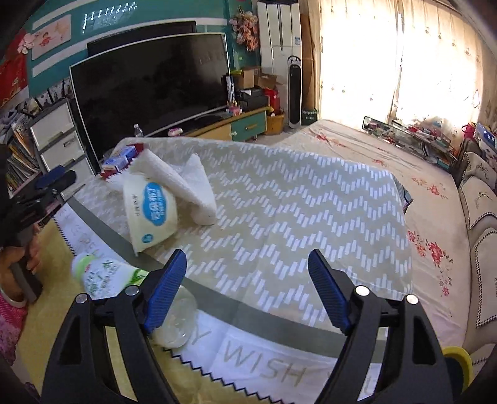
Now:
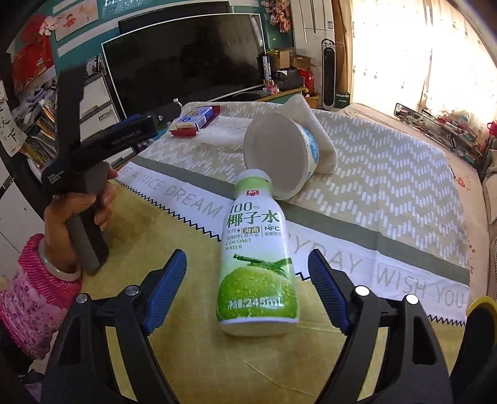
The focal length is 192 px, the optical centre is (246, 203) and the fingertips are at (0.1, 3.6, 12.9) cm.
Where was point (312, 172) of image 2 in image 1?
[164, 230]
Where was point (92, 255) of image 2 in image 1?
[30, 291]
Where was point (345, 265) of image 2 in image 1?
[189, 335]
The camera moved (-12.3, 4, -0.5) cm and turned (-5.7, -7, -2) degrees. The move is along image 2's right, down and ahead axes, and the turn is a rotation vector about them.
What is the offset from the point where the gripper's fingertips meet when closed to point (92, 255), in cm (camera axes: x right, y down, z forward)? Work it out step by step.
Match in image 1: (30, 291)
Lens distortion: too large to triangulate
Depth by eye ~ 16.0 cm
Right of the camera ~ -17.7 cm
Down from the camera ~ 6.0 cm
Offset = (right, down, depth) - fingertips = (-17.7, 6.0, 16.0) - (0.1, 3.6, 12.9) = (-17.8, 2.4, 3.1) cm
If I closed now, would that point be between the fingertips? no
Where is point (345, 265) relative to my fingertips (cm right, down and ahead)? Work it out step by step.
Match in image 1: (189, 335)
Lens distortion: too large to triangulate
Depth by eye ~ 14.8 cm
Right of the camera ~ 8.8 cm
Down from the camera ~ 5.5 cm
Offset = (right, down, depth) - fingertips = (8.8, 5.5, 14.8) - (0.1, 3.6, 12.9) = (8.7, 1.9, 1.9) cm
If I closed now, would that point be between the fingertips? no
